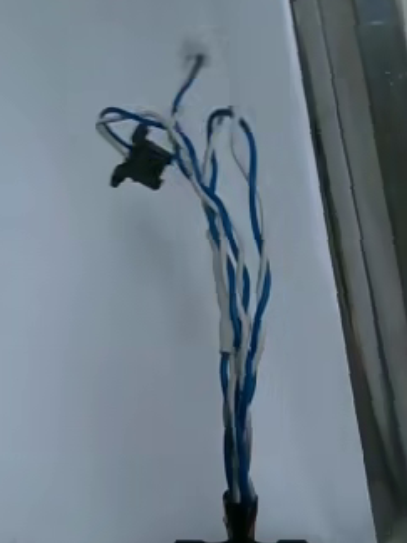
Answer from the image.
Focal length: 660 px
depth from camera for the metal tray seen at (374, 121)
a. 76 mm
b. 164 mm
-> b.
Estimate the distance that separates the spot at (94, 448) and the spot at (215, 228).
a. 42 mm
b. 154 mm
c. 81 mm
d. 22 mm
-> c.
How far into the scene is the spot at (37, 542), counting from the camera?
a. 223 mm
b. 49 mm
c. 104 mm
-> a.
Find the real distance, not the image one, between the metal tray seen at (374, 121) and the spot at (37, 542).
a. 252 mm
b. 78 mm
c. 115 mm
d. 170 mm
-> d.
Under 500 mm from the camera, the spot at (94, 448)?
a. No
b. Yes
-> b.
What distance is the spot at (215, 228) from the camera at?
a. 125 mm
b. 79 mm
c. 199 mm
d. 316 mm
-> c.
